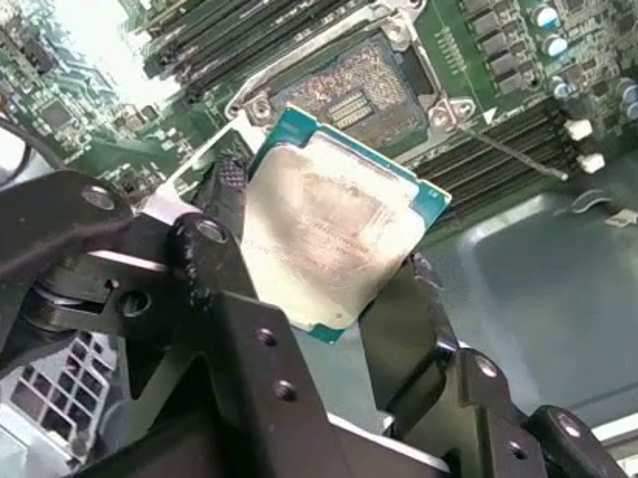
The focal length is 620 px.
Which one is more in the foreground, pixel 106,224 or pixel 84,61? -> pixel 106,224
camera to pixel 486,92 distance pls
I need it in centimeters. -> approx. 30cm
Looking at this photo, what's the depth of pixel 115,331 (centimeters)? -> approx. 10cm
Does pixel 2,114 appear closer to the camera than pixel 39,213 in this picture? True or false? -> false
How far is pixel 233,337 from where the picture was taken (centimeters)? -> approx. 8cm
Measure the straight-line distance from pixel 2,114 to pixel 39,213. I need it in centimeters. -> approx. 24cm
